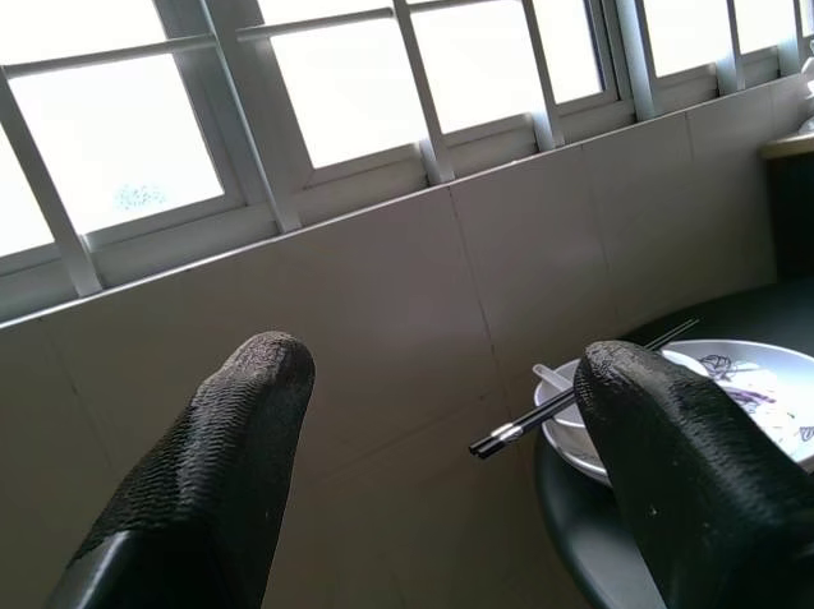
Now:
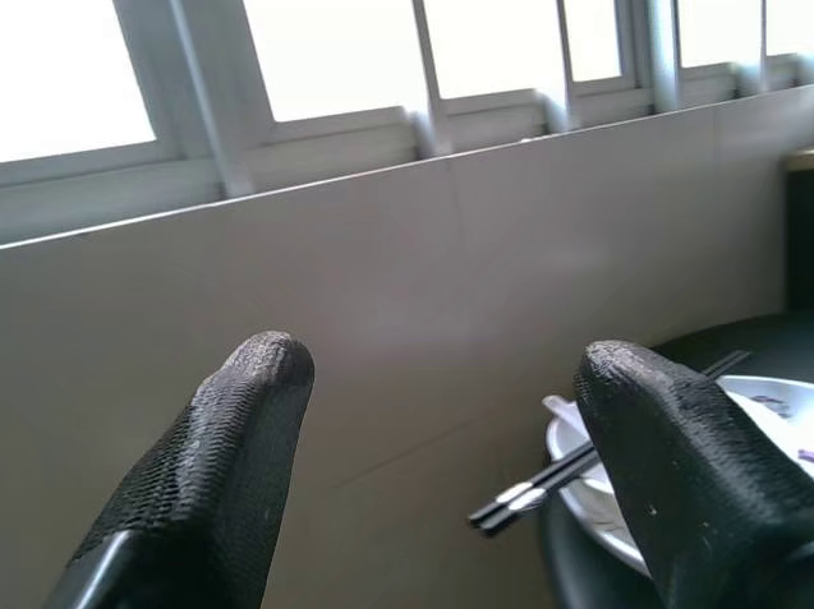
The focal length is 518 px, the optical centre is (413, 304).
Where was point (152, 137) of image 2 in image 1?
[221, 192]
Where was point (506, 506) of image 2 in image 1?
[497, 438]
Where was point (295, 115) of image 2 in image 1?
[329, 161]
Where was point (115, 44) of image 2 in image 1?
[193, 126]
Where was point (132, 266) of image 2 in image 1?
[221, 289]
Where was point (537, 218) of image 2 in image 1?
[528, 225]
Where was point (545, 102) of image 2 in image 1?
[533, 124]
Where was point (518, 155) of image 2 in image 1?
[510, 174]
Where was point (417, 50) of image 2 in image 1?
[419, 100]
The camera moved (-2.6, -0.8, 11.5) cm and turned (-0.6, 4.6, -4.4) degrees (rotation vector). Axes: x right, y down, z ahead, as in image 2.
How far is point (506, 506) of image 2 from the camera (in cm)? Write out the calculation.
Same point in image 1: (497, 438)
Lens distortion: small
Corrected for the turn = (497, 438) rotated by (0.6, -4.6, 4.4) degrees = (444, 435)
Shift in y = 435 − 506 = -71 px
Pixels from centre = 435 − 304 = 131 px
Depth = (focal length × move down − pixels from centre × move ahead) / shift = (518 × (-0.8) − 131 × 11.5) / (-71) = (-414.4 − 1506.5) / (-71) = -1920.9 / (-71) = 27.1 cm
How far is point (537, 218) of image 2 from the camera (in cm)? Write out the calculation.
Same point in image 1: (528, 225)
Lens distortion: small
Corrected for the turn = (528, 225) rotated by (0.6, -4.6, 4.4) degrees = (491, 228)
Shift in x = 491 − 537 = -46 px
Pixels from centre = 491 − 413 = 78 px
Depth = (focal length × move right − pixels from centre × move ahead) / shift = (518 × (-2.6) − 78 × 11.5) / (-46) = (-1346.8 − 897) / (-46) = -2243.8 / (-46) = 48.8 cm
